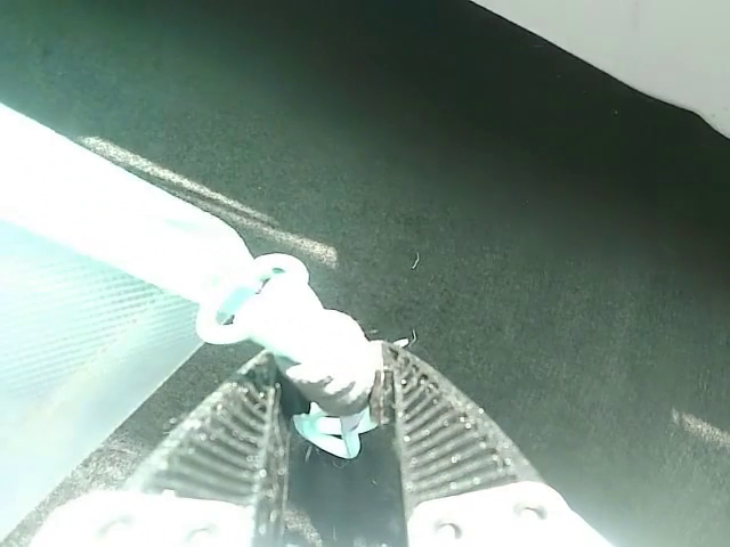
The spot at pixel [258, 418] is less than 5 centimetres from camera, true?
no
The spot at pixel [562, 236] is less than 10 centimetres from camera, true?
no
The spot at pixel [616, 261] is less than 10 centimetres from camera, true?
no
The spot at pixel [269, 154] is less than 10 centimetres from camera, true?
no
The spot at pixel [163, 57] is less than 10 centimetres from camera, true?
no
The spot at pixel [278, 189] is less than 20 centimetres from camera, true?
no
